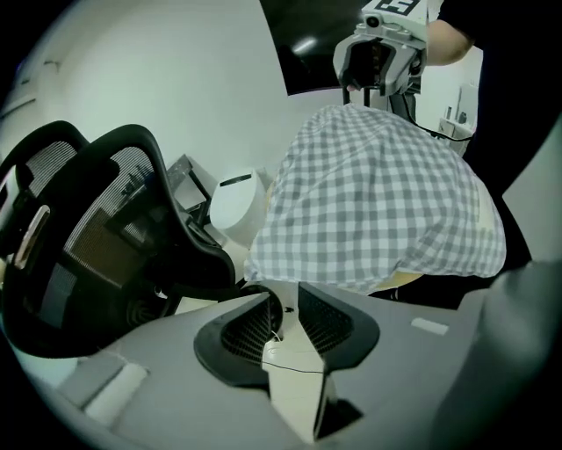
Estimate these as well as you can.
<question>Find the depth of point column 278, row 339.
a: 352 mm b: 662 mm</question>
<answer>b: 662 mm</answer>
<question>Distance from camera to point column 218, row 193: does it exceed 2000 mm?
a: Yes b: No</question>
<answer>b: No</answer>
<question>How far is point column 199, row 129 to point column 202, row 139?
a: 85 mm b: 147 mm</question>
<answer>a: 85 mm</answer>
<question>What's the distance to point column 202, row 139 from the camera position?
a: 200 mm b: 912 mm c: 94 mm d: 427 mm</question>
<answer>b: 912 mm</answer>
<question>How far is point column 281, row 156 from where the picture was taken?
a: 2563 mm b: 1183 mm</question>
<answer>b: 1183 mm</answer>
